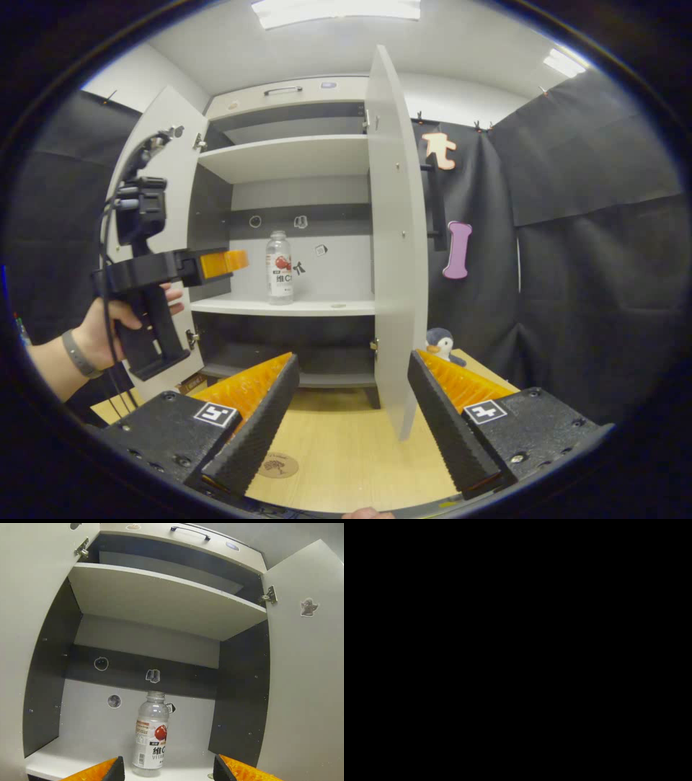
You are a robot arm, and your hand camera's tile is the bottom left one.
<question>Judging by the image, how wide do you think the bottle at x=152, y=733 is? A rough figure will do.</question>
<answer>roughly 61 millimeters</answer>
